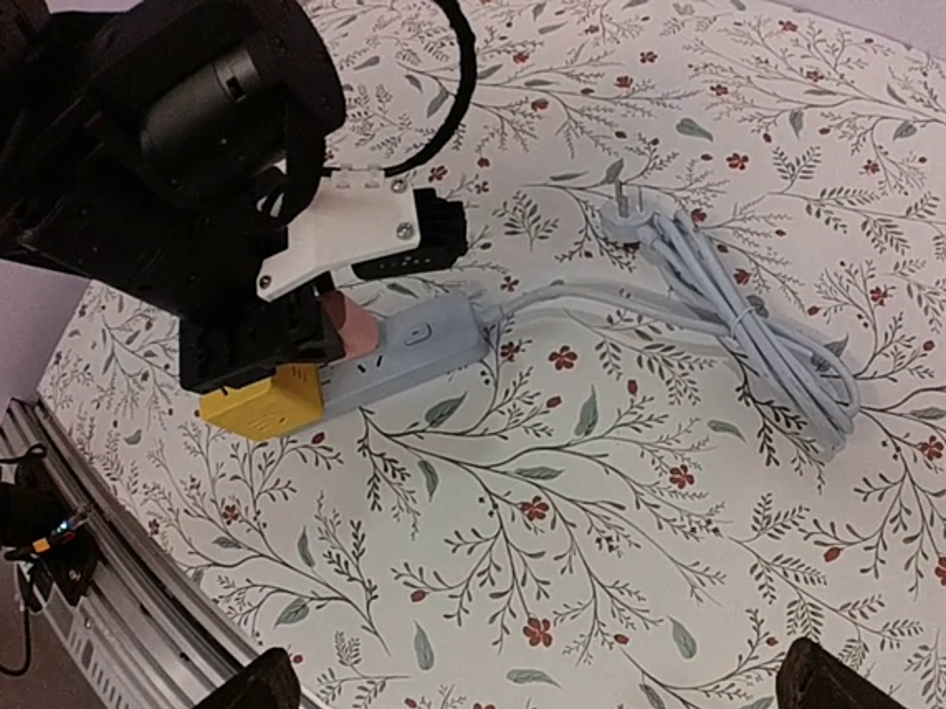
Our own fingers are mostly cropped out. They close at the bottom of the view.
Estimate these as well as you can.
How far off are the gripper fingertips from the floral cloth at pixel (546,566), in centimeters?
It's 23.2 cm.
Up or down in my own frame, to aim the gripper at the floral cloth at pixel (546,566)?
It's down in the gripper's frame.
